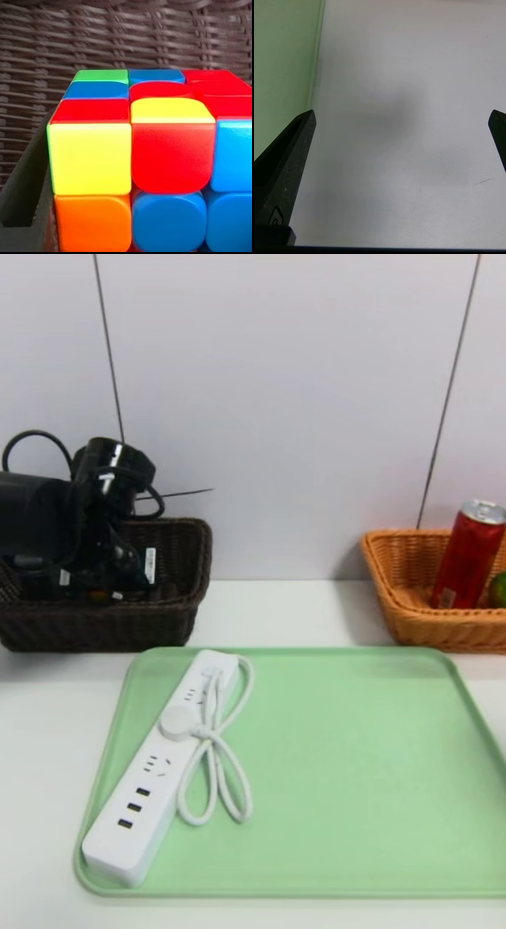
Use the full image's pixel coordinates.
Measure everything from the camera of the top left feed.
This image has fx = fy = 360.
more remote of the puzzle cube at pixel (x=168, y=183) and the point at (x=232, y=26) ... the point at (x=232, y=26)
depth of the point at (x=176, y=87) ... 11 centimeters
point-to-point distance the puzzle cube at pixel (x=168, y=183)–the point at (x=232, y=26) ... 12 centimeters
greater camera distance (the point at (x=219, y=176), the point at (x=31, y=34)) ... the point at (x=31, y=34)
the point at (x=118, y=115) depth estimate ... 9 centimeters
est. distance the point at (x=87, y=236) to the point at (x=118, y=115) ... 3 centimeters
